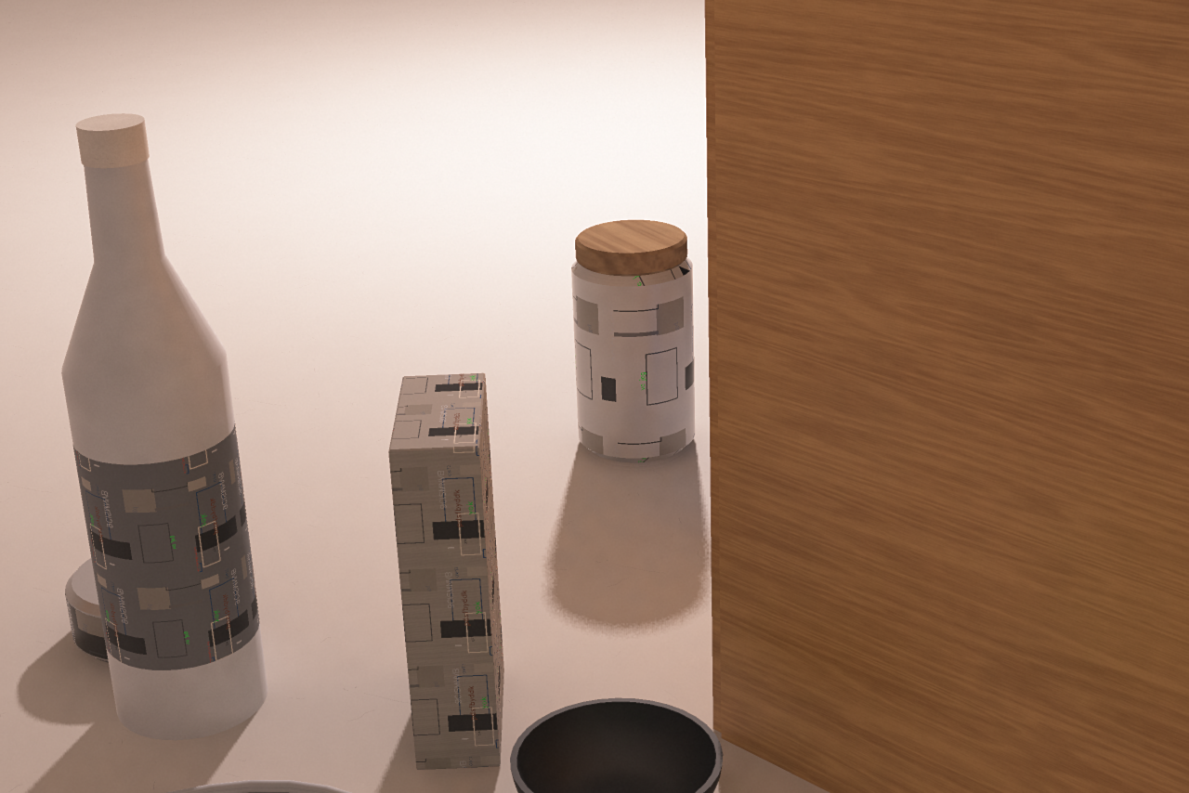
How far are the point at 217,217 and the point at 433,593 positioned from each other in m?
0.942

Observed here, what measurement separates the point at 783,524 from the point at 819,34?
0.721 ft

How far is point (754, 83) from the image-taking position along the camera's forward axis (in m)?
0.739

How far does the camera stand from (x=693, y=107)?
2.005 metres

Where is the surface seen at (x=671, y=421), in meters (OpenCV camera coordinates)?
(0.049, 0.016, 1.159)

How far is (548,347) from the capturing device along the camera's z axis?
136.0 cm

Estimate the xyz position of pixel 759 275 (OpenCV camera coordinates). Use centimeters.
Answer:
(7.0, -5.1, 76.9)

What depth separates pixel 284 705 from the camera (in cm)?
92.1

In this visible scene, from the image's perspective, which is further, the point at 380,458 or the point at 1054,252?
the point at 380,458

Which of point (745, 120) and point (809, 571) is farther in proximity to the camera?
point (809, 571)

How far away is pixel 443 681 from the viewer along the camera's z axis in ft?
2.773

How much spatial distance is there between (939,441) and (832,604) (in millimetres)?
107

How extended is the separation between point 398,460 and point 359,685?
0.185 m

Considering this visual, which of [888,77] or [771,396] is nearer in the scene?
[888,77]

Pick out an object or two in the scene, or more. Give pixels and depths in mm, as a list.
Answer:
- box [449,569]: 822 mm

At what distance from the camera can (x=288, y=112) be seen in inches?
80.58

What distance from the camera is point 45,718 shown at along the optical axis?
918 mm

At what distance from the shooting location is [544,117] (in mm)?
1987
